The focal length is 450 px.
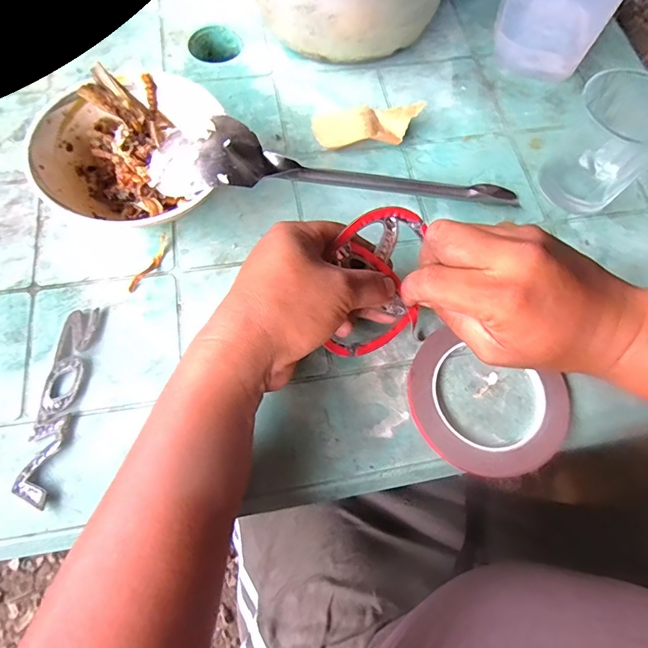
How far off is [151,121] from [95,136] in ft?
0.153

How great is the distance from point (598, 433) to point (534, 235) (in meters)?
0.161

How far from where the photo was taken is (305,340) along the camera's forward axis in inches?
10.25

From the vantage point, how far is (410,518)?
0.504 meters

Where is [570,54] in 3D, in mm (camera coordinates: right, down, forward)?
(245, -267, 442)

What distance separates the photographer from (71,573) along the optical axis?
0.210m

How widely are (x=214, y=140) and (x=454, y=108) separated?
24.6cm

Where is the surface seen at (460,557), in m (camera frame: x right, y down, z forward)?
(0.150, 0.257, 0.490)

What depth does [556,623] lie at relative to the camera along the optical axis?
275 mm

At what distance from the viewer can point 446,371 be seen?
334 millimetres

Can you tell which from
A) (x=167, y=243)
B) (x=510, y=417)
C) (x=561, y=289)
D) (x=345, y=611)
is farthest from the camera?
(x=345, y=611)

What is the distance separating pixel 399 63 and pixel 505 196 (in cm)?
18.3

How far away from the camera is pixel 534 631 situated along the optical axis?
0.274 metres

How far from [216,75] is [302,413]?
13.73 inches

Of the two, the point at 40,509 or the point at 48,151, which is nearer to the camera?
the point at 40,509

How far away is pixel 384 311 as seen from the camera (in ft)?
1.082

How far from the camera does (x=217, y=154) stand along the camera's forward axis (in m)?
0.328

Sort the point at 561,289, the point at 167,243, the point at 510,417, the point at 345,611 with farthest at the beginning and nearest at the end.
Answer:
the point at 345,611 → the point at 167,243 → the point at 510,417 → the point at 561,289

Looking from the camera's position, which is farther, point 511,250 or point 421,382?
point 421,382

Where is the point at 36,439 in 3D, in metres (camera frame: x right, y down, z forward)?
(-0.191, 0.077, 0.296)

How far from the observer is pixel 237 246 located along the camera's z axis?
1.209 feet

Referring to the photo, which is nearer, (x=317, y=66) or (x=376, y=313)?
(x=376, y=313)

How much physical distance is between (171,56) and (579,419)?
0.501 metres
